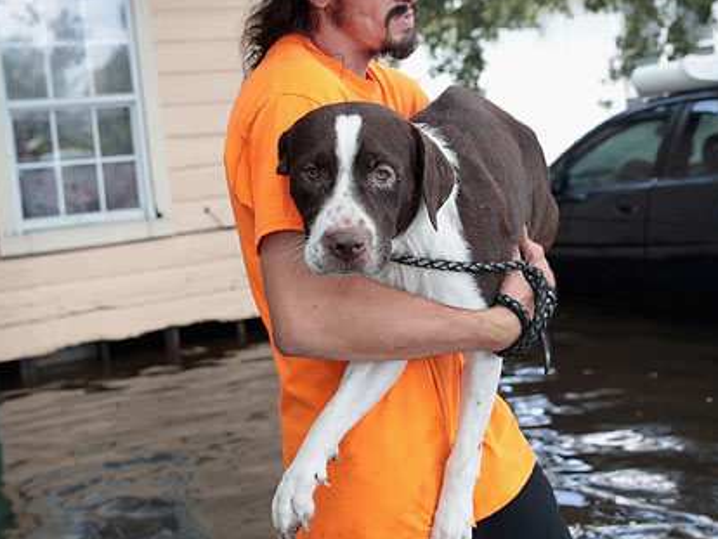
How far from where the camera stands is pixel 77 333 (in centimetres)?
883

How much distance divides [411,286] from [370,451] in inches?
13.4

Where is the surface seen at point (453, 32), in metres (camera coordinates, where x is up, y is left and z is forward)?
(3.31, -1.32, 14.78)

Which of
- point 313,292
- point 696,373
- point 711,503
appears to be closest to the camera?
point 313,292

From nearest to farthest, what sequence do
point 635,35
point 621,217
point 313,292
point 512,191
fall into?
point 313,292
point 512,191
point 621,217
point 635,35

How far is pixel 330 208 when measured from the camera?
1.90 meters

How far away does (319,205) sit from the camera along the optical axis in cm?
194

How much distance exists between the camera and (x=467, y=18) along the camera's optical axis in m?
12.1

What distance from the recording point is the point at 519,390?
675 centimetres

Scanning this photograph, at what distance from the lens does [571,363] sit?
287 inches

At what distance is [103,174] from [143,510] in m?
4.36

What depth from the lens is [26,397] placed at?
7984 millimetres

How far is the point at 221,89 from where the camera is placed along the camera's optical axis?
30.4 ft

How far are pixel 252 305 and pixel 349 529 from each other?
24.1 ft

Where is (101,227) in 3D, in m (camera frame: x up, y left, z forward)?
(0.34, 2.11, 8.89)

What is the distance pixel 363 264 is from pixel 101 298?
7374 mm

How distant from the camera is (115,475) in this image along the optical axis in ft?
19.3

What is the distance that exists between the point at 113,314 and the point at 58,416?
1763 millimetres

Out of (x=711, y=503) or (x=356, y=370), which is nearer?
(x=356, y=370)

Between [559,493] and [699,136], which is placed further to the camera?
[699,136]

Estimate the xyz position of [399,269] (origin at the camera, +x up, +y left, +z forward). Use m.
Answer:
(0.00, -0.08, 2.07)

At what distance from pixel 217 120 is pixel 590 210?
3.30 m
